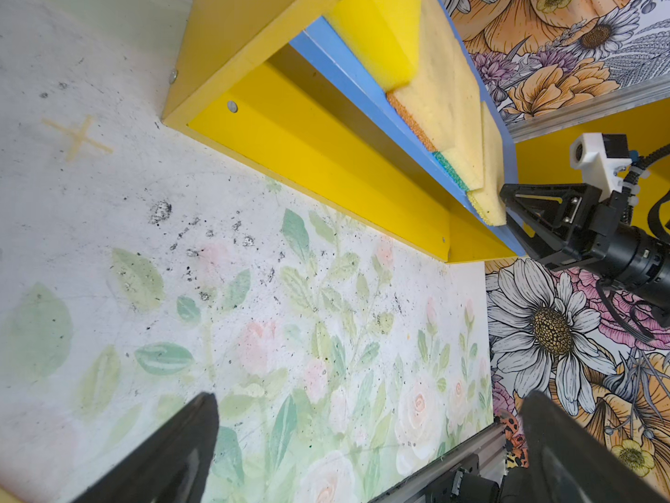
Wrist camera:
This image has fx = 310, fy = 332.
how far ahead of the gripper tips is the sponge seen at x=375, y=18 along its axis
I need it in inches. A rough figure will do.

5 inches

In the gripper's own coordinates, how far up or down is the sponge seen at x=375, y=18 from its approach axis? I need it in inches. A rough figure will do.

4 inches up

